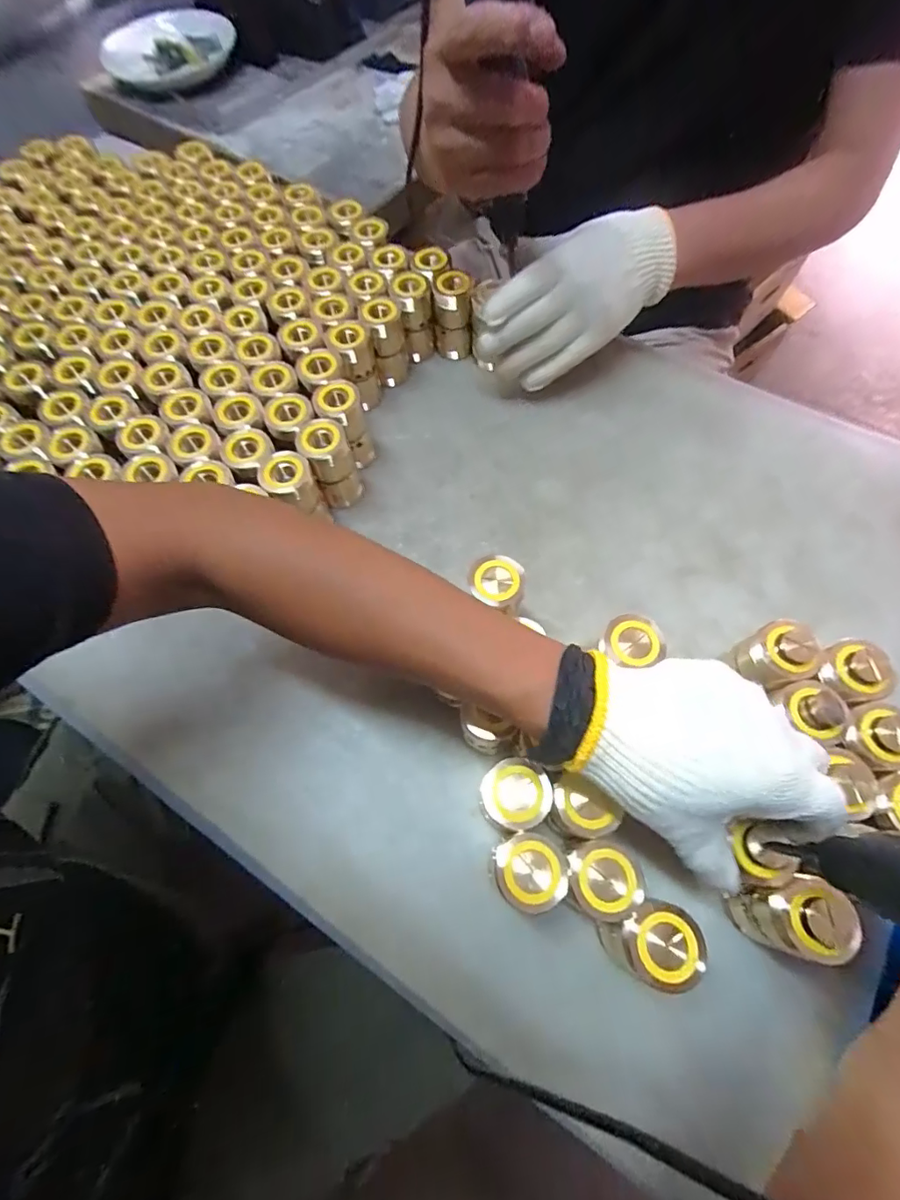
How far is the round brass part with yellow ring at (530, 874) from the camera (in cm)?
29.3
